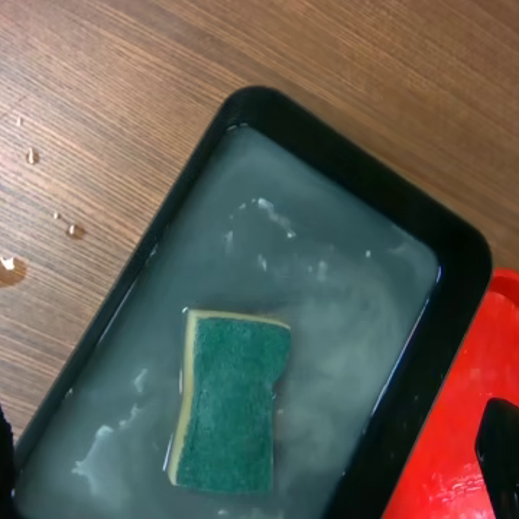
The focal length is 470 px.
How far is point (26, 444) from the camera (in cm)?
24.1
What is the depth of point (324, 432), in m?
0.288
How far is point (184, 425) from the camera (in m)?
0.248
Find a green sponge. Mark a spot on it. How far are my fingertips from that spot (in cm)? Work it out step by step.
Where the fingertips would meet: pixel (240, 425), depth ≈ 9.5 cm
Green sponge: pixel (236, 352), depth ≈ 24.9 cm
Forward = object depth − fingertip depth = 24.9 − 9.5 = 15.4 cm
Right of the fingertips ≈ -0.3 cm
Down from the fingertips ≈ 1.5 cm
Distance = √(forward² + right² + down²) = √(15.4² + (-0.3)² + 1.5²) = 15.5 cm
